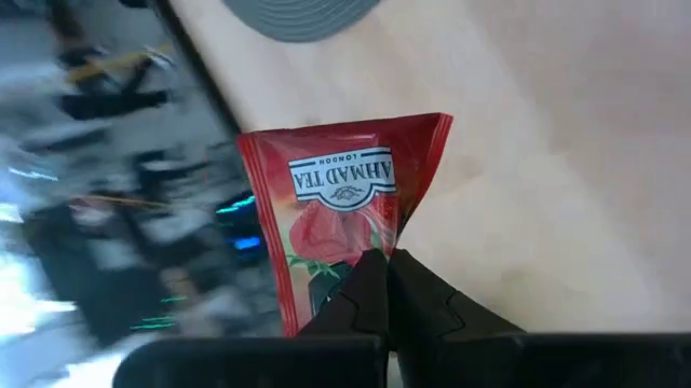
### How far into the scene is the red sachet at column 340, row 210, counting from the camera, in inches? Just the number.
4.2

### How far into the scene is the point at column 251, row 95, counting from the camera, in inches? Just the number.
15.0

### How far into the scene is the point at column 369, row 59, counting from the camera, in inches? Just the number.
9.2

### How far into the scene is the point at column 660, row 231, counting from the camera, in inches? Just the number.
5.8

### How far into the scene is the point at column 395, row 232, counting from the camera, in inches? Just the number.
4.0

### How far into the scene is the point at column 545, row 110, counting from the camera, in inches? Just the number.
6.4

